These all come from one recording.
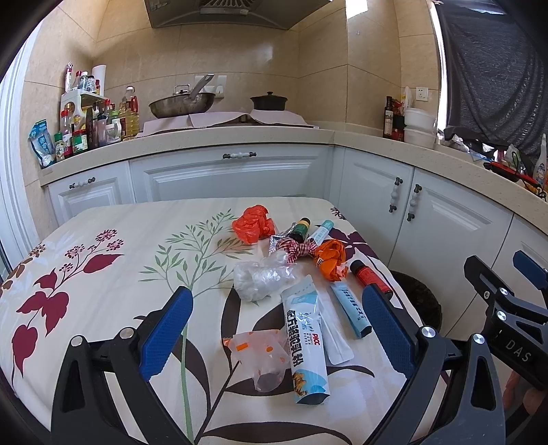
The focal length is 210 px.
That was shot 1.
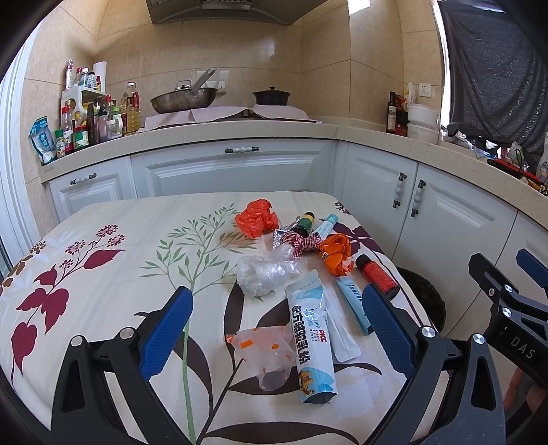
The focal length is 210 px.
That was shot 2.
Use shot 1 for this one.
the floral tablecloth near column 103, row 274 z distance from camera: 23.1 cm
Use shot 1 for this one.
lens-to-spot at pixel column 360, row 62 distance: 73.6 cm
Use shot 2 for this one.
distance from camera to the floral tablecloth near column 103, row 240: 29.8 cm
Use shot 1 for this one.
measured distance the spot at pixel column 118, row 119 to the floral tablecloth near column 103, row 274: 79.3 cm
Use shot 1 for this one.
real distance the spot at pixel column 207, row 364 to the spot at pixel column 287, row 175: 74.9 cm
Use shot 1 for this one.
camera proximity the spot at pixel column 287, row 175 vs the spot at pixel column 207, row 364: The spot at pixel column 207, row 364
